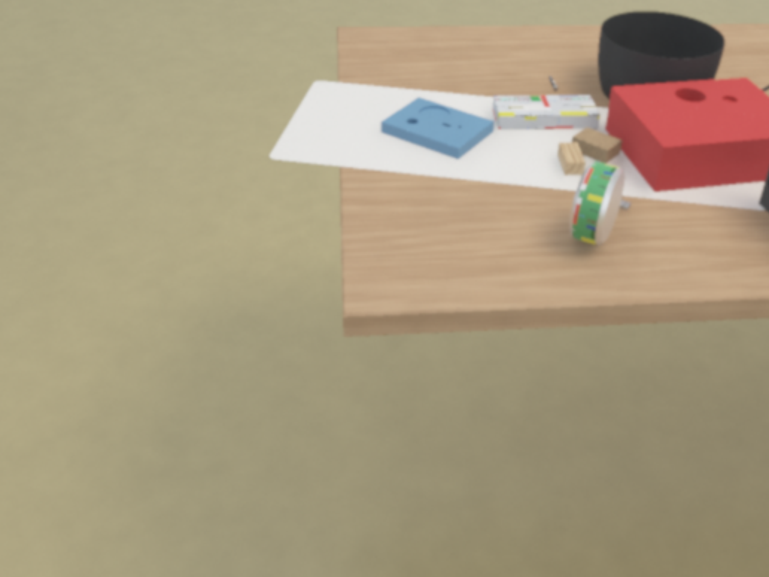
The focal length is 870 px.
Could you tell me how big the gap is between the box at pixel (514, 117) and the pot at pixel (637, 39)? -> about 1.4 inches
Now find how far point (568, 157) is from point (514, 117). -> about 4.5 inches
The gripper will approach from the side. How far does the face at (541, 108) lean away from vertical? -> about 89°
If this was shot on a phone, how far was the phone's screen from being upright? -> about 39°
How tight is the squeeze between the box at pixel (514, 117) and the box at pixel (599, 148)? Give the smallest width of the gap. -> about 1.2 inches
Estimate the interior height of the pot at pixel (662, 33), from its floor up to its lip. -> about 3.4 inches
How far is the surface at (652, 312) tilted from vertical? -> about 0°
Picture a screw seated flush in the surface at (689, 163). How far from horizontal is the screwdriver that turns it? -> about 0°
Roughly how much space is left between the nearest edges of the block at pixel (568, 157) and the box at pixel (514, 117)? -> about 2.6 inches
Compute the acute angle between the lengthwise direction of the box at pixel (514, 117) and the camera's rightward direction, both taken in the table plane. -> about 2°
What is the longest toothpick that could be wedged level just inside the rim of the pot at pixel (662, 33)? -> about 6.5 inches
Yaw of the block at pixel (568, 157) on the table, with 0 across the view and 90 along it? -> about 89°
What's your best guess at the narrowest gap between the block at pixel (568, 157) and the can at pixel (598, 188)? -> about 3.3 inches
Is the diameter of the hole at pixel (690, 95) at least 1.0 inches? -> yes
